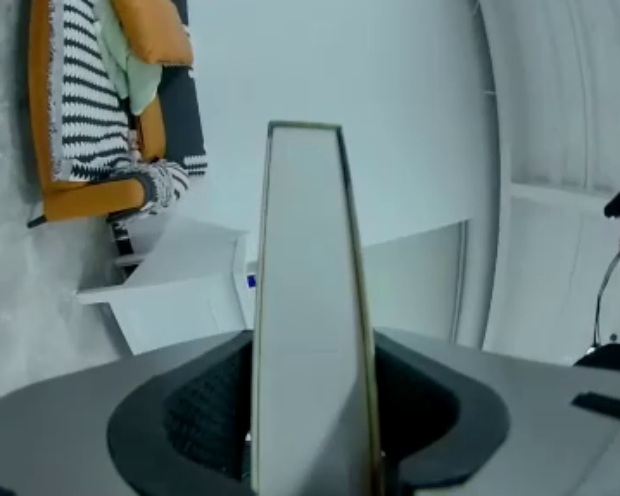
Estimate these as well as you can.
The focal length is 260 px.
How far is point (x=372, y=161) from me, looking through this camera (m)?
Approx. 1.48 meters.
Which would the camera see as farther away: point (x=515, y=311) or point (x=486, y=42)?
Point (x=515, y=311).
Estimate the distance from the camera to point (x=434, y=89). (in m)
Approx. 1.42 meters.
